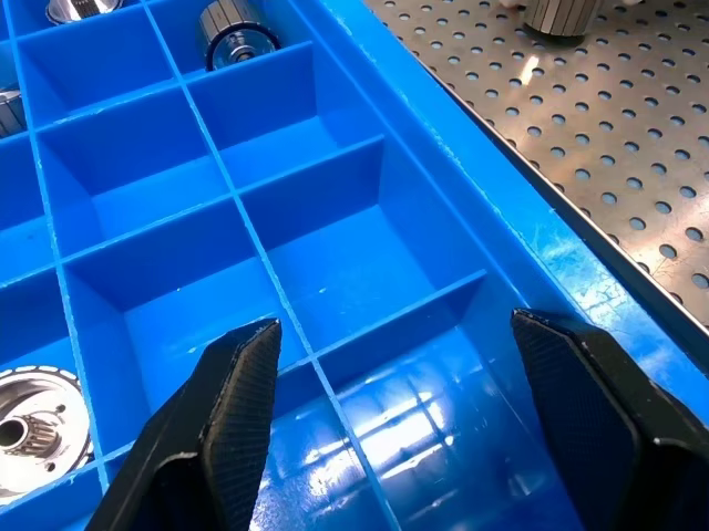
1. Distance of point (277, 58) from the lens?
16.3 cm
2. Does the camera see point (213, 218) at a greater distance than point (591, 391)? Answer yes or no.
Yes
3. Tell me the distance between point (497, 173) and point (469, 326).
5.1 cm
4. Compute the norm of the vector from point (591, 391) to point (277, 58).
15.1 cm
